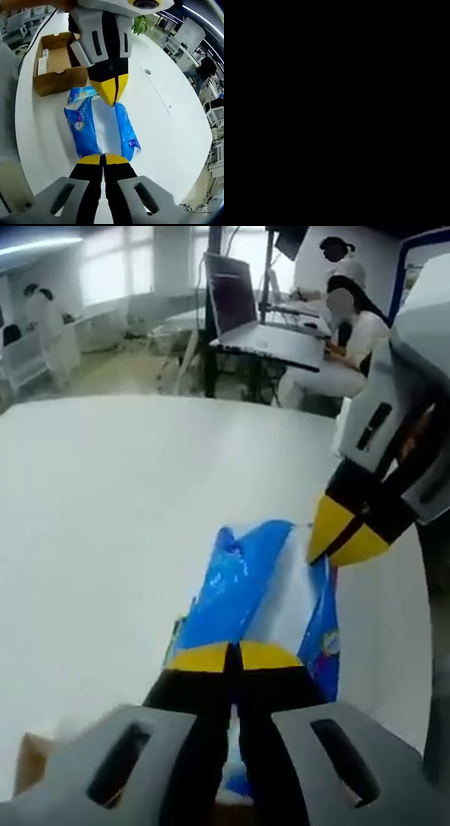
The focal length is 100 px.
Find the distance between the shoe box @ (x=57, y=63) and the camera. The range from the camera to the shoe box @ (x=57, y=63) is 12 inches.
Is the spot at (x=45, y=174) farther from the camera than the white bench @ (x=165, y=135), or is it the other way around? Out of the spot at (x=45, y=174) and the white bench @ (x=165, y=135), the one further from the camera is the white bench @ (x=165, y=135).
The spot at (x=60, y=81) is how far from the camera? The depth of the spot at (x=60, y=81) is 9 inches.
What distance separates the white bench @ (x=165, y=135) from the spot at (x=177, y=144)? As the crow flies, the white bench @ (x=165, y=135) to the spot at (x=177, y=144) is 3 inches.
In this picture, how far from the camera is the spot at (x=102, y=192)? The spot at (x=102, y=192) is at a depth of 8 inches.
I'm checking: the spot at (x=177, y=144) further than 7.4 inches from the camera? yep
Depth of the spot at (x=40, y=86) from the viewer? Seen from the camera, the spot at (x=40, y=86) lies at a depth of 8 inches.
If you measured straight from the shoe box @ (x=57, y=63) to the spot at (x=60, y=81) with a ruler, what would you get? distance from the shoe box @ (x=57, y=63) to the spot at (x=60, y=81) is roughly 6 inches
